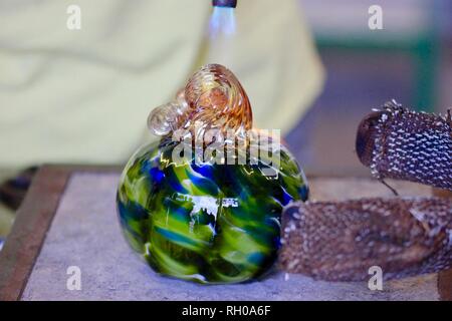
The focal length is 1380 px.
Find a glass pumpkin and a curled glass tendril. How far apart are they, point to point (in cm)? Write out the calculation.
Glass pumpkin: at (207, 192), depth ≈ 85.0 cm
Curled glass tendril: at (205, 105), depth ≈ 87.5 cm
Difference in the image plane ≈ 5.4 cm
Depth difference = 87.5 − 85.0 = 2.5 cm
Straight-line distance = √(difference in the image plane² + depth difference²) = √(5.4² + 2.5²) = 6.0 cm
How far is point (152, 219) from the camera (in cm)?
85.9
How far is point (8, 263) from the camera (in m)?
0.897
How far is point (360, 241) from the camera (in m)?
0.787
